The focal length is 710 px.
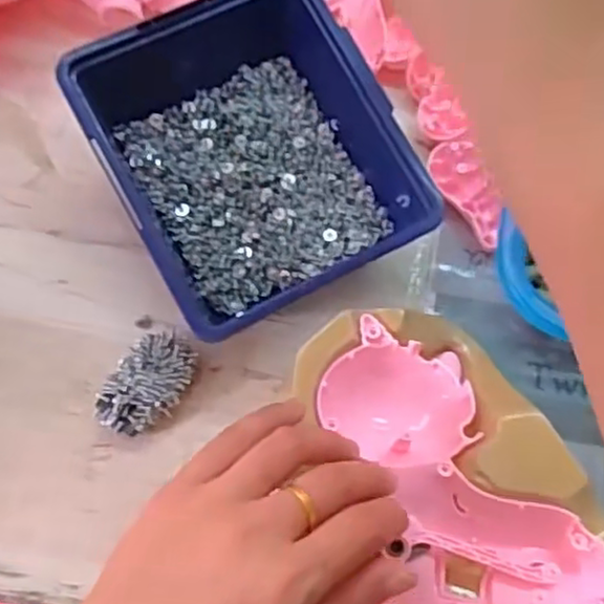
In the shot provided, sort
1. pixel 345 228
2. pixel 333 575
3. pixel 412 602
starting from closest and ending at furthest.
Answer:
1. pixel 333 575
2. pixel 412 602
3. pixel 345 228

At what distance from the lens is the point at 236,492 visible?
262 mm

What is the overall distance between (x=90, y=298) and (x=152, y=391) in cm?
7.7

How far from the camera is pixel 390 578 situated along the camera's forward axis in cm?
26.5

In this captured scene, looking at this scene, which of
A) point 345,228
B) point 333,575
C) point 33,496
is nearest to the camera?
point 333,575

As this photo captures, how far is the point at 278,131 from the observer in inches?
16.17

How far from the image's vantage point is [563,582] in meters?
0.315

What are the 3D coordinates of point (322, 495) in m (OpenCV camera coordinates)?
(0.008, 0.073, 0.267)

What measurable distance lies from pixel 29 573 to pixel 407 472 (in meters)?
0.192

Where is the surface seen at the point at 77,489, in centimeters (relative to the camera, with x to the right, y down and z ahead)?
(-11.4, 9.5, 35.9)

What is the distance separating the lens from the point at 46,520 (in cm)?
35.4

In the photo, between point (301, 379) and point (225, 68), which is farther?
point (225, 68)

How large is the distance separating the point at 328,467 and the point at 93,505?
149 mm

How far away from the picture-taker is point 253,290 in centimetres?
38.8

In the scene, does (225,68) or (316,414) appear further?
(225,68)

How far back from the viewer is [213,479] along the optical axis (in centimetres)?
26.6

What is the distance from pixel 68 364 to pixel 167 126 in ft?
0.467

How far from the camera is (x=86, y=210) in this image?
41.6 cm

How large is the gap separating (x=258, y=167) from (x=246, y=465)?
0.194m

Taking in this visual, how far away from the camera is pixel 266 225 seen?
15.74 inches

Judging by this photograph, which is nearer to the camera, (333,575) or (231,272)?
(333,575)

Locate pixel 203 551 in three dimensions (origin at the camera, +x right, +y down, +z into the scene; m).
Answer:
(-0.035, 0.088, 0.249)

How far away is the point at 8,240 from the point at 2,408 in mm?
97
